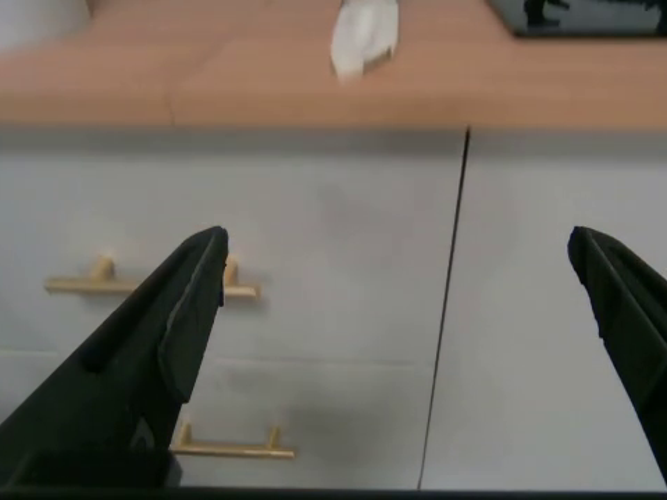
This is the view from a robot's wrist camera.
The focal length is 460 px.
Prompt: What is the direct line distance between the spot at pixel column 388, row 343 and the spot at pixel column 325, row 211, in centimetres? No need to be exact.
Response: about 14 centimetres

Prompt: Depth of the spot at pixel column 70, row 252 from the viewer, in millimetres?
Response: about 301 millimetres

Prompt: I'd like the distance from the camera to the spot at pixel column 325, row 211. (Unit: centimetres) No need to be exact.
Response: about 26 centimetres

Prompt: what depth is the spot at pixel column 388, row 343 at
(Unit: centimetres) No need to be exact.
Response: about 36 centimetres

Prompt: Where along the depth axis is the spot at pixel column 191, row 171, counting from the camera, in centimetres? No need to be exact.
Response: about 25 centimetres

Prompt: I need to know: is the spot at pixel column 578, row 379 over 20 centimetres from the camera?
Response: yes

